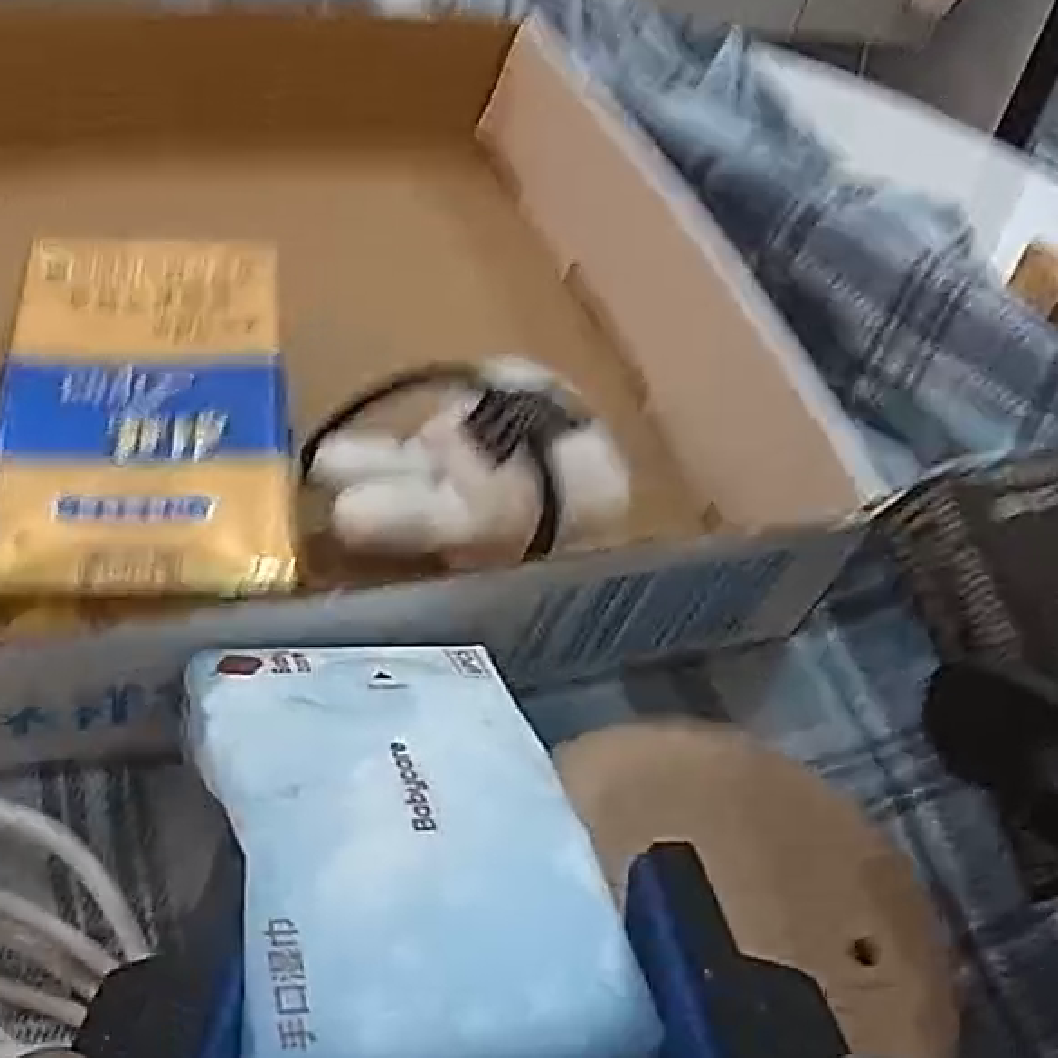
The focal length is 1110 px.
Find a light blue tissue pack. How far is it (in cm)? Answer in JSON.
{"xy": [445, 988], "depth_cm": 9.5}
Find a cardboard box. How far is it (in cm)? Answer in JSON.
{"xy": [445, 188], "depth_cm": 28.1}
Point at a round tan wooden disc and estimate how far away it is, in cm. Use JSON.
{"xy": [816, 890], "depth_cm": 15.2}
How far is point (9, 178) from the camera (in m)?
0.248
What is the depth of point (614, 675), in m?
0.197
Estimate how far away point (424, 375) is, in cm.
21.2
